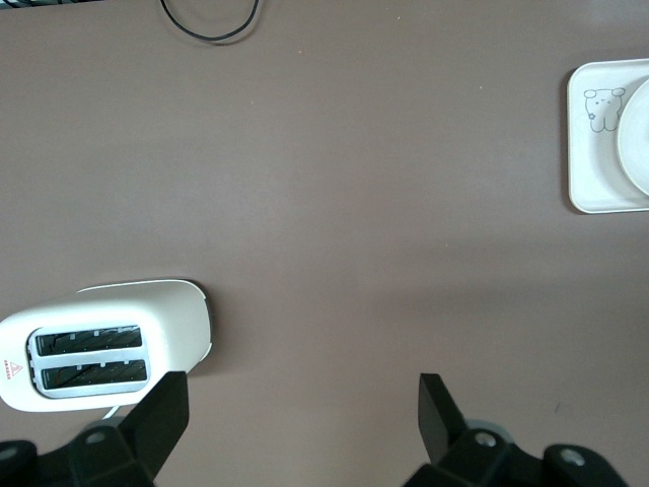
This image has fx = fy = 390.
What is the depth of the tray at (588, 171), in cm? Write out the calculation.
Physical span: about 22.1 cm
Edges: (608, 62), (608, 212)
Span in pixels = 212 - 62 = 150 px
Depth = focal length * physical span / span in pixels = 390 * 22.1 / 150 = 57.5 cm
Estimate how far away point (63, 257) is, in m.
0.618
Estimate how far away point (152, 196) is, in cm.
60.9
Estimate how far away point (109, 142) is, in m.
0.604
